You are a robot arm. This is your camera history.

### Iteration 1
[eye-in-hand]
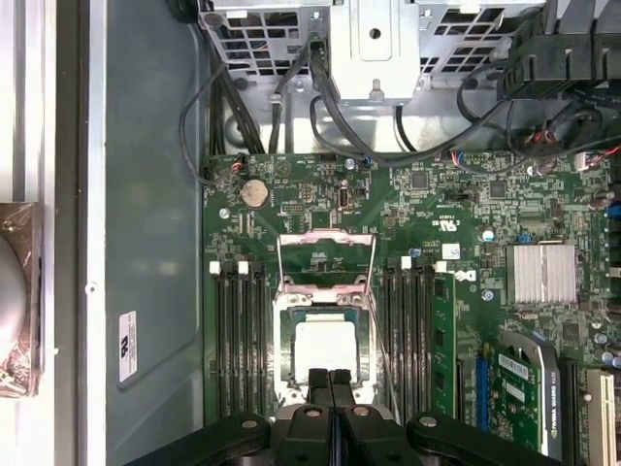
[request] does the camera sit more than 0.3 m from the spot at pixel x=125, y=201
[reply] No
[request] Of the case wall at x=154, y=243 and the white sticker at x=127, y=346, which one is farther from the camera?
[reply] case wall

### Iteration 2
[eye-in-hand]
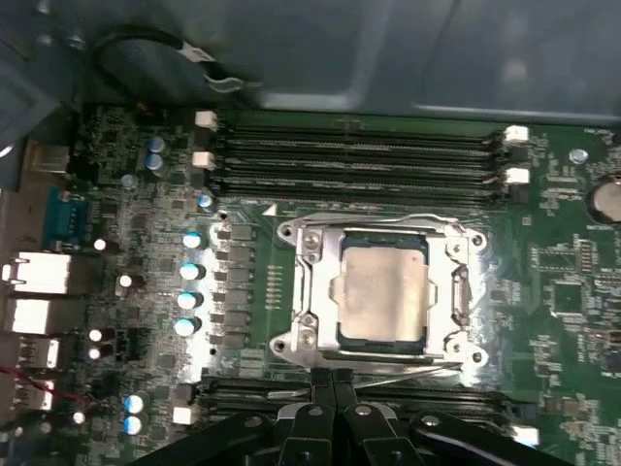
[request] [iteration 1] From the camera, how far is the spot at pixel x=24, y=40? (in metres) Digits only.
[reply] 0.320
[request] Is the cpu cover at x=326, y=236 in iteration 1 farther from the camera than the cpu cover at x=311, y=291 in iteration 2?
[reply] Yes
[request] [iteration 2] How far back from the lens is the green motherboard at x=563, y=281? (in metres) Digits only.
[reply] 0.187
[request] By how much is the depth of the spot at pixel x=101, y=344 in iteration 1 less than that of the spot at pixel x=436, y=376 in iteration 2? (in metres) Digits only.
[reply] 0.041
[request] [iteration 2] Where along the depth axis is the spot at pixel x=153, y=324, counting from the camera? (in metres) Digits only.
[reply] 0.186
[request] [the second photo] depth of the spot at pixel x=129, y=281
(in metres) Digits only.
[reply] 0.177
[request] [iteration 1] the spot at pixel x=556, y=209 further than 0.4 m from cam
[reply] No
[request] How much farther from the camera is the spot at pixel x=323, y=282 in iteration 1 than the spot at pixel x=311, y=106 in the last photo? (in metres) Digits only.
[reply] 0.088
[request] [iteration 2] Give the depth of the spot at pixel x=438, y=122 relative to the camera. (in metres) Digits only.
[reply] 0.196
